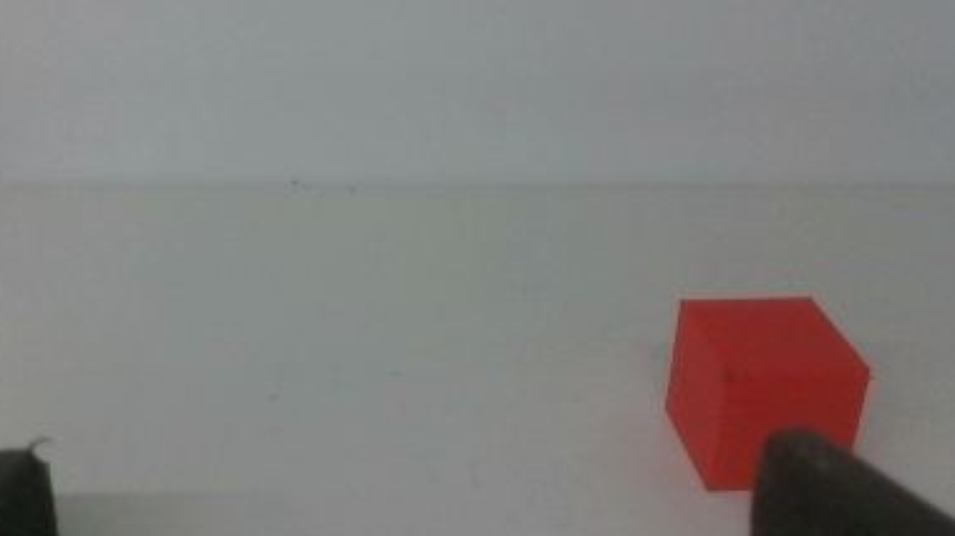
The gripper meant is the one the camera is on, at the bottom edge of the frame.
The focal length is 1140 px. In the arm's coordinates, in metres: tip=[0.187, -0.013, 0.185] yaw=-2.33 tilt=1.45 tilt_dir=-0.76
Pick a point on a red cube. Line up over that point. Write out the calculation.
Red cube: at (764, 391)
Spot straight below the gripper: below the image
Gap right in the image ≈ 0.142 m
Gap up in the image ≈ 0.238 m
Image right, in the arm's axes = (cos(yaw), sin(yaw)) = (cos(-2.33), sin(-2.33)) = (-0.688, -0.725)
Image up, in the arm's axes = (-sin(yaw), cos(yaw)) = (0.725, -0.688)
Move = gap right * image right + gap up * image up = 0.142 * (-0.688, -0.725) + 0.238 * (0.725, -0.688) = (0.075, -0.267) m
Goal = tip + move = (0.187, -0.013) + (0.075, -0.267) = (0.262, -0.280) m
Distance to move = sqrt(0.075^2 + (-0.267)^2) = 0.277 m
Lined up before the move (within 0.02 m)? 0.277 >= 0.02, so no
